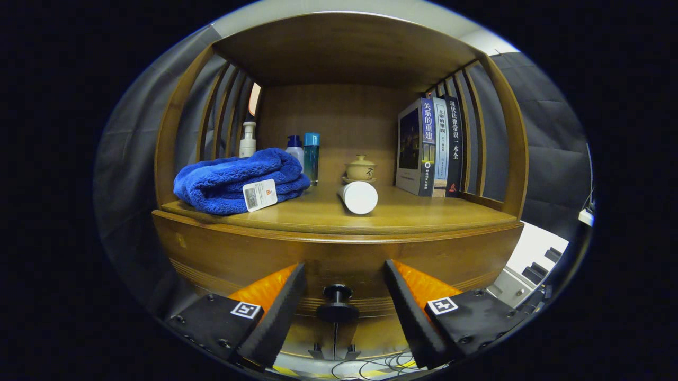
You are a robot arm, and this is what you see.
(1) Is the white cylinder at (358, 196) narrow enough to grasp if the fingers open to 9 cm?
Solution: yep
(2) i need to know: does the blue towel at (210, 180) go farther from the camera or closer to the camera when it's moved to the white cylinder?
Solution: farther
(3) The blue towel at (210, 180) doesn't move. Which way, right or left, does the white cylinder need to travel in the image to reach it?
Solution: left
